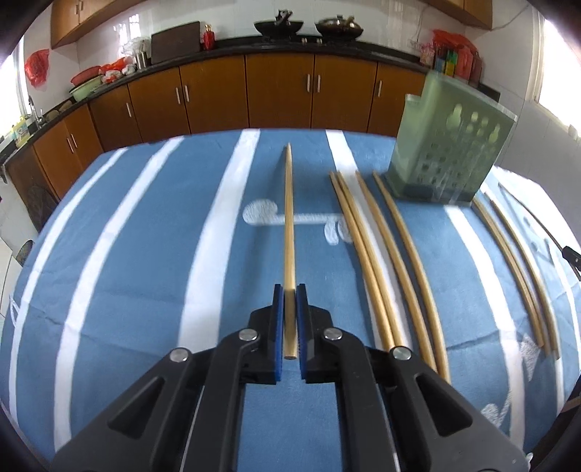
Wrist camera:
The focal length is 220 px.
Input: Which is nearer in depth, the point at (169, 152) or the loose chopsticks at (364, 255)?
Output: The loose chopsticks at (364, 255)
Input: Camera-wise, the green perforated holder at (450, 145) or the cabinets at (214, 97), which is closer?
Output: The green perforated holder
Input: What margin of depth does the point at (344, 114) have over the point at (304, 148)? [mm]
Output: Roughly 918 mm
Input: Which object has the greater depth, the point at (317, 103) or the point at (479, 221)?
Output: The point at (317, 103)
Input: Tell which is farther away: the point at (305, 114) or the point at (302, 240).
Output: The point at (305, 114)
